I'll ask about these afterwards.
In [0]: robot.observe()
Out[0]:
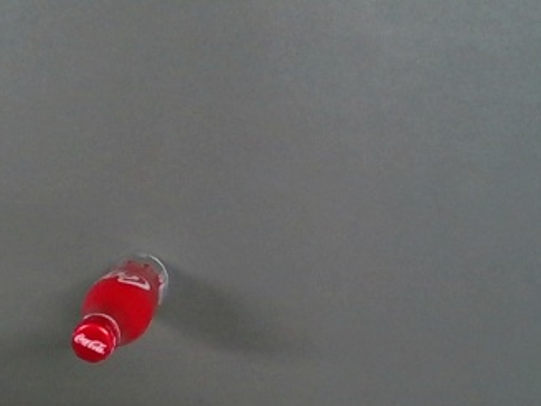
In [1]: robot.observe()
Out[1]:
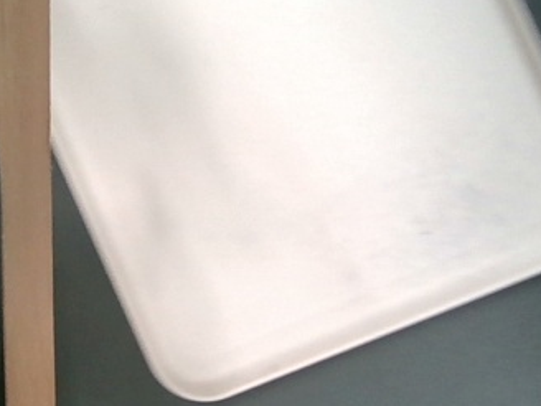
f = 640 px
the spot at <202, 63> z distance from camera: 38.8 cm
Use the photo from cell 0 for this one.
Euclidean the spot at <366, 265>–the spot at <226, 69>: 21.5 cm
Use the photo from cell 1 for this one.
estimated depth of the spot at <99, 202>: 39.4 cm
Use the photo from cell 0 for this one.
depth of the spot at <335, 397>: 59.7 cm
